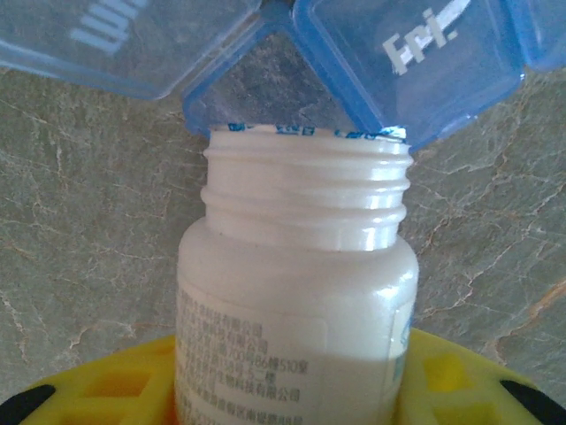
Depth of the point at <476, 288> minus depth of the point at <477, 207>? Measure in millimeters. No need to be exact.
21
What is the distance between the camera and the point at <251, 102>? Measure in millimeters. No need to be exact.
90
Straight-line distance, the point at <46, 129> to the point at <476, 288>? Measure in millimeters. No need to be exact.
152
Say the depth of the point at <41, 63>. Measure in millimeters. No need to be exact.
88
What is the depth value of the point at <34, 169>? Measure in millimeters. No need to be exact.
108
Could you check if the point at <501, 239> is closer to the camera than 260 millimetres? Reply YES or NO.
YES
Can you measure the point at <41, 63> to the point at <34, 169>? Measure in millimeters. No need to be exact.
35
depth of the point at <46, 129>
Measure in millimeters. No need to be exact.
99
